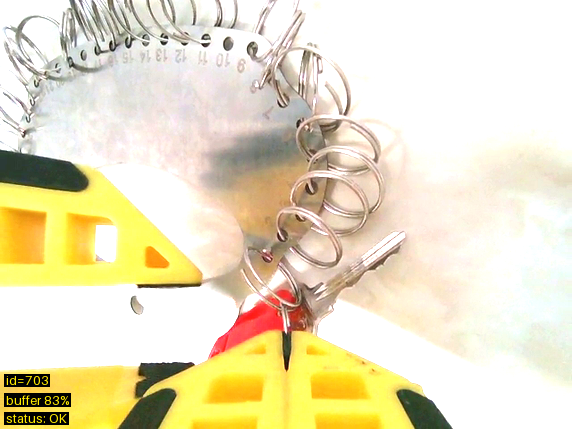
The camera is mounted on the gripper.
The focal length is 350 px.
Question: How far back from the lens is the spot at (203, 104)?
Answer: 11.9 centimetres

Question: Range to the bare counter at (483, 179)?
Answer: 8.6 centimetres

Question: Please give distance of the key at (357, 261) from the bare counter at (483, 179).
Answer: 4.0 centimetres

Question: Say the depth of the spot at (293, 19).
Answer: 10.4 centimetres

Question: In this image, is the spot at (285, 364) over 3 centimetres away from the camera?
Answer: yes

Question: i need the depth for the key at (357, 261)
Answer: 10.5 centimetres

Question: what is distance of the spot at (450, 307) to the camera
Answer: 9.5 centimetres

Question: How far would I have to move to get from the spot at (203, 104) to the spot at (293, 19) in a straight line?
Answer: 4.0 centimetres

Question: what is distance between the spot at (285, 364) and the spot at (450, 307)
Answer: 5.0 centimetres

